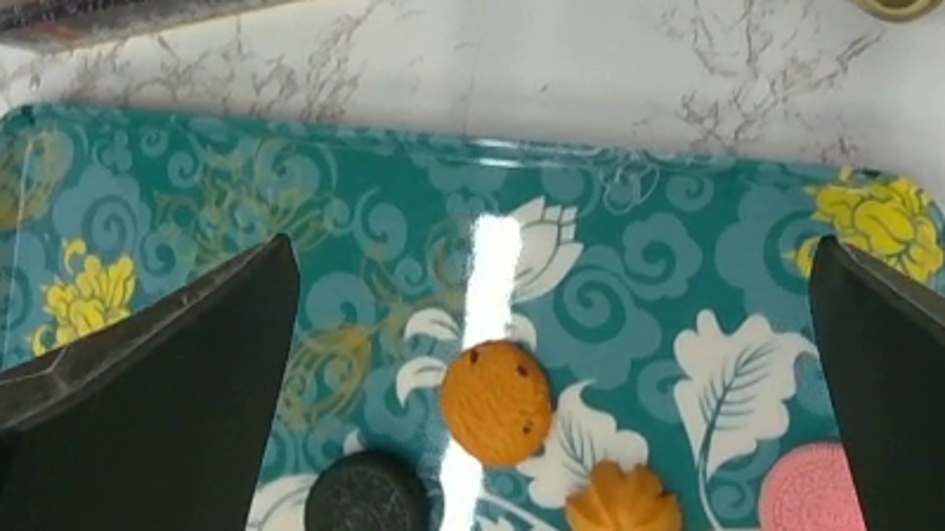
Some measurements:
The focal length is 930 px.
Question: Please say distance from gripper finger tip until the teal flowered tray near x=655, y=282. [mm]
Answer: I'd put it at 177 millimeters.

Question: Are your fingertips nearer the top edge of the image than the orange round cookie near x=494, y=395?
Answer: Yes.

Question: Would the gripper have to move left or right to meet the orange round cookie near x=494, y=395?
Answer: Pretty sure it's left.

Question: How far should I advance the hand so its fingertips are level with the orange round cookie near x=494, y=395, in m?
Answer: The orange round cookie near x=494, y=395 is 0.060 meters ahead.

